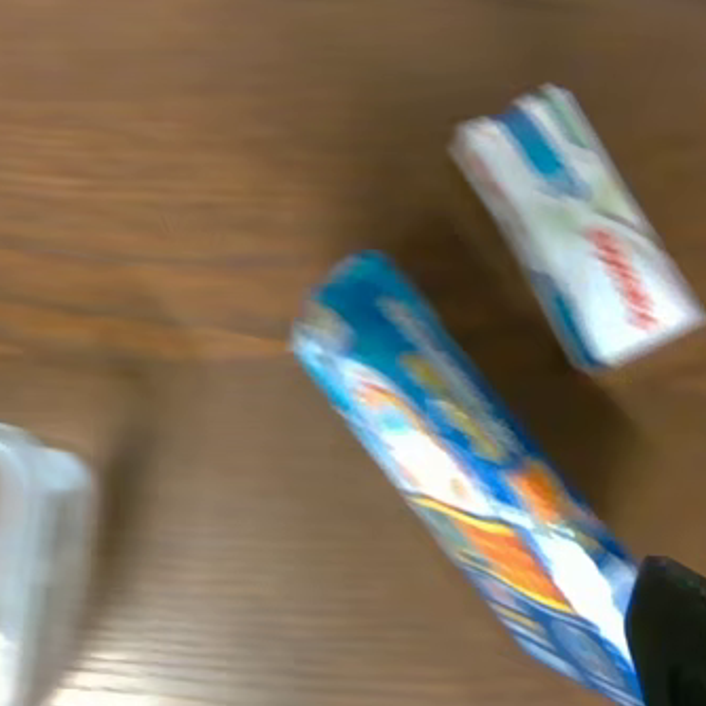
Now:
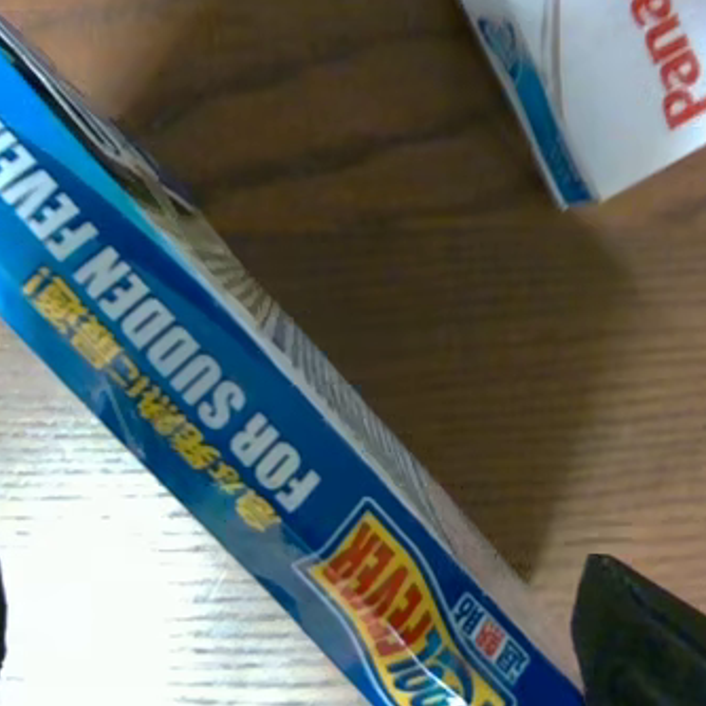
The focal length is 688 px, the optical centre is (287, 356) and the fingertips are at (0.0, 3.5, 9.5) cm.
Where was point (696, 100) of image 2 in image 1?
[653, 318]
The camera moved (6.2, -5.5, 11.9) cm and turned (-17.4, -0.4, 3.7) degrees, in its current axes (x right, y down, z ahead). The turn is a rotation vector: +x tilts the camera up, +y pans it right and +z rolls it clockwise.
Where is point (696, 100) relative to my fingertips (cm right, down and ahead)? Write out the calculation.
Match in image 1: (653, 318)
Lens distortion: small
With the camera's turn undone = (653, 318) rotated by (17.4, 0.4, -3.7) degrees = (675, 71)
Disparity in y = 71 − 100 = -29 px
Pixels from centre = 71 − 356 = -285 px
Depth = (focal length × move down − pixels from centre × move ahead) ÷ disparity = (688 × (-5.5) − (-285) × 11.9) ÷ (-29) = (-3784 − (-3391.5)) ÷ (-29) = -392.5 ÷ (-29) = 13.5 cm
Right of the camera ≈ 8.2 cm
Down from the camera ≈ -5.1 cm
From the fingertips = (right, down, depth) − fingertips = (8.2, -5.1, 13.5) − (0.0, 3.5, 9.5) = (8.2, -8.6, 4.0) cm
Is that point where the fingertips would close? no
